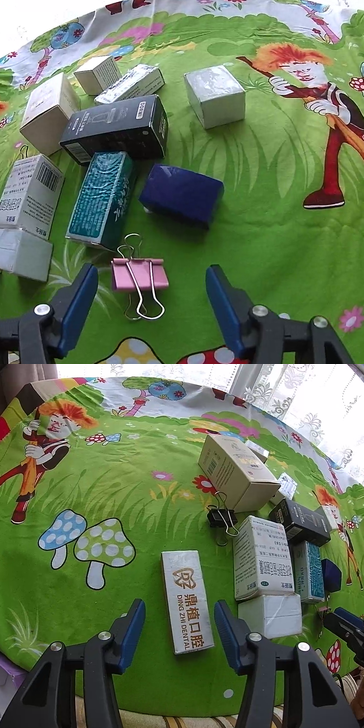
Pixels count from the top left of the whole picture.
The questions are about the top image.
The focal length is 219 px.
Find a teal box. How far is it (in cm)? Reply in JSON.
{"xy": [103, 202], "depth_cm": 14.2}
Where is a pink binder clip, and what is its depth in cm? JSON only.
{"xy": [140, 277], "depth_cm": 12.3}
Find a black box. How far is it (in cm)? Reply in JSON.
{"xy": [117, 131], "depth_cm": 14.9}
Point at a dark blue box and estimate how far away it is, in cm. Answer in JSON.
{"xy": [181, 195], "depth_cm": 13.2}
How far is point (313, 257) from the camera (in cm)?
11.2
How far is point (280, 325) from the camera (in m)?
0.061
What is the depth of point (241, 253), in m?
0.130
